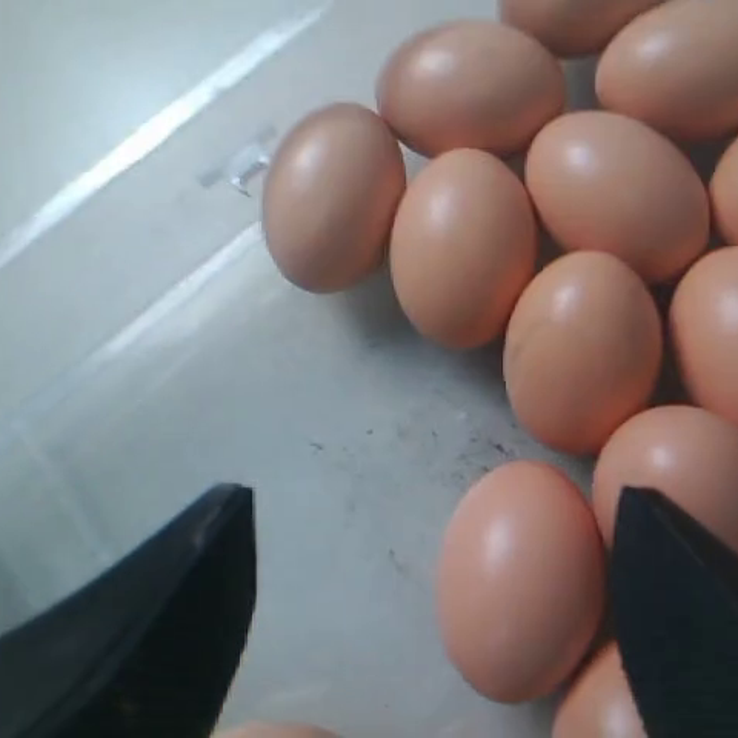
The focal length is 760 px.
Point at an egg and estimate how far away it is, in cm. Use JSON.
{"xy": [521, 565], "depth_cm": 17.4}
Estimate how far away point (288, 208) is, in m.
0.215
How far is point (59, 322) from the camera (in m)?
0.271
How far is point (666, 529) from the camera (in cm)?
10.1
